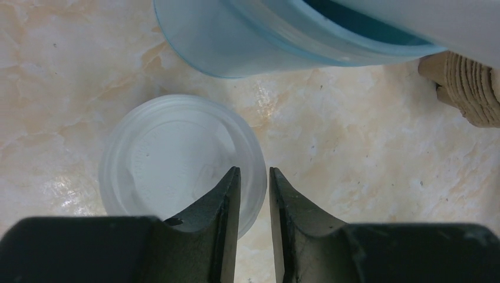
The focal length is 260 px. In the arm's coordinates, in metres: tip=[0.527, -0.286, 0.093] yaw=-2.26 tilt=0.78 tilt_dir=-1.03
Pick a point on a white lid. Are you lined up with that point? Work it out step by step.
White lid: at (181, 138)
Where the gripper would land if lowered straight down: (247, 169)
Gap right in the picture ≈ -0.040 m
Gap up in the picture ≈ 0.020 m
Picture right, in the arm's axes = (cos(yaw), sin(yaw)) = (cos(-2.26), sin(-2.26)) = (-0.636, -0.772)
Picture up, in the arm's axes = (-sin(yaw), cos(yaw)) = (0.772, -0.636)
Move = gap right × picture right + gap up × picture up = -0.040 × (-0.636, -0.772) + 0.020 × (0.772, -0.636) = (0.041, 0.018) m
Target = tip + move = (0.527, -0.286) + (0.041, 0.018) = (0.568, -0.268) m
Length of the move = √(0.041² + 0.018²) = 0.045 m
Lined up (within 0.02 m)? 0.045 ≥ 0.02, so no
